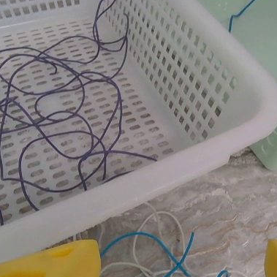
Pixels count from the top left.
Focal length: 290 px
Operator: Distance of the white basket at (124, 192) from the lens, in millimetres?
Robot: 133 millimetres.
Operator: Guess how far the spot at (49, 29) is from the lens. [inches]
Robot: 14.8 inches.
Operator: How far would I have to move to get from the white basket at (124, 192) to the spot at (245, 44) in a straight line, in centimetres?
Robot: 31.4 centimetres.
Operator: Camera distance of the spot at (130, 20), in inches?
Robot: 12.4 inches.
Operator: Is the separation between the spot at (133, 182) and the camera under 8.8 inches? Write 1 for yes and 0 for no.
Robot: 1
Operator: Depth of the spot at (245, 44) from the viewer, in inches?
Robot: 14.4 inches.
